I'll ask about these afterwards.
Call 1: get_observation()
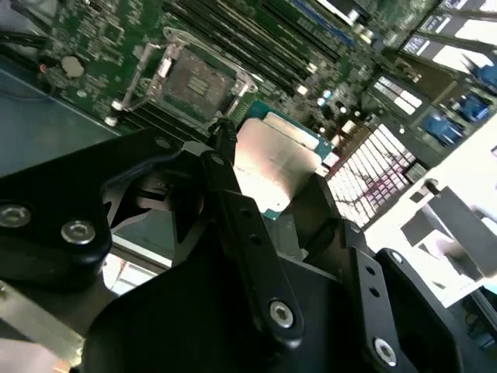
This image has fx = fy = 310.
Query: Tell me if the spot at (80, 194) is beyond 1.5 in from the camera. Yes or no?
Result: yes
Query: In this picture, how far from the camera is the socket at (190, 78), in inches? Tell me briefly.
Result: It's 12.1 in away.
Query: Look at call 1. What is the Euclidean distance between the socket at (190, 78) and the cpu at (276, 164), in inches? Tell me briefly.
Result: 7.7 in or so.
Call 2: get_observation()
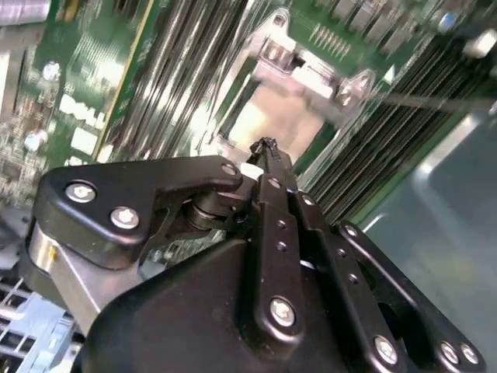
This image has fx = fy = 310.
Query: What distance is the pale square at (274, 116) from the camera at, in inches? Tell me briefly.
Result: 6.7 in.
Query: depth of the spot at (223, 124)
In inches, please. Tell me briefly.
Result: Its depth is about 7.0 in.
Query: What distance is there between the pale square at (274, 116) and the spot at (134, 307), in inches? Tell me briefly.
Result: Roughly 5.2 in in a straight line.
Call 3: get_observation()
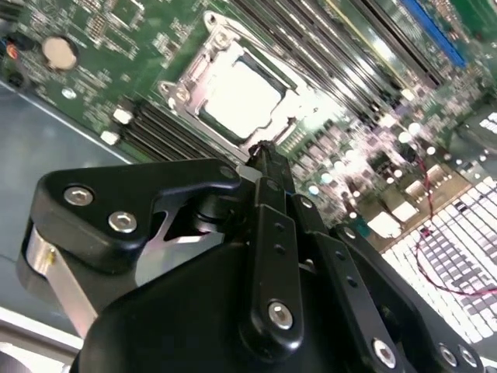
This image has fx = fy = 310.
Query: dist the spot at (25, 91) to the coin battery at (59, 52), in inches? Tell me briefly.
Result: 1.7 in
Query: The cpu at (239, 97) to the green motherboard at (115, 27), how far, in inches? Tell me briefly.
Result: Close to 3.6 in.
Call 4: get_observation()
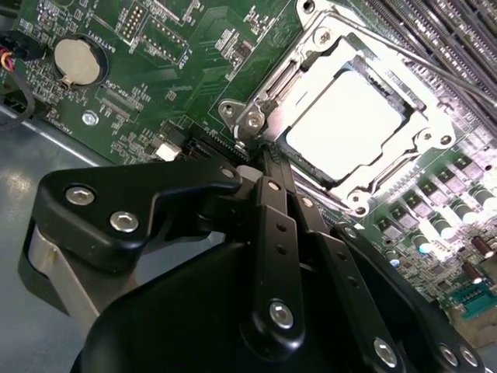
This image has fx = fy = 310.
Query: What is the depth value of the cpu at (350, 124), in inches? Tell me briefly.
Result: 5.7 in or so.
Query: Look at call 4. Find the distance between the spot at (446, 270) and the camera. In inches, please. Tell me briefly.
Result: 7.9 in, roughly.
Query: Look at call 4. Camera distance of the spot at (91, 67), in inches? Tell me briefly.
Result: Estimated at 5.4 in.
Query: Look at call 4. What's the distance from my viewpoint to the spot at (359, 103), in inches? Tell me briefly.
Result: 5.5 in, roughly.
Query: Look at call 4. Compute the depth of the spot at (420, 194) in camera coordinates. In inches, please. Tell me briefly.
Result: It's 6.7 in away.
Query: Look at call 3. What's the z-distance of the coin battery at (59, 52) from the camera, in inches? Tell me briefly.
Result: The depth is 7.9 in.
